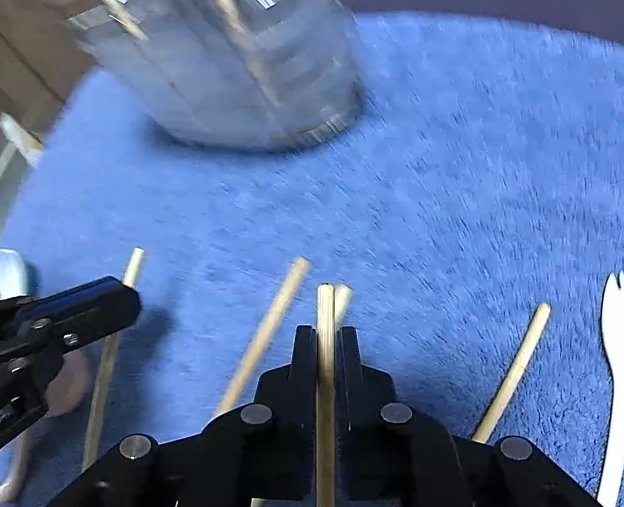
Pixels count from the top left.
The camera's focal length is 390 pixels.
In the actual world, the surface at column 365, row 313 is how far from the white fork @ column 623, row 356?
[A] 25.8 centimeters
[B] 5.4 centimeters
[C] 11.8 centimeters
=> [C]
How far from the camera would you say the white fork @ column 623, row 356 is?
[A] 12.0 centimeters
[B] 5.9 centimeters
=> [A]
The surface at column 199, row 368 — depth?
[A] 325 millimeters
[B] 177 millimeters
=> [B]
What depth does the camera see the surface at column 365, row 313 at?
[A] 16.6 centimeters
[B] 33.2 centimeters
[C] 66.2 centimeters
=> [A]
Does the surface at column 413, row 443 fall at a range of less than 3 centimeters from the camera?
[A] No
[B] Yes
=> [A]
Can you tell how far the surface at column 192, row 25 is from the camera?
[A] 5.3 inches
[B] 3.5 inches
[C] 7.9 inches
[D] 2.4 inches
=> [A]
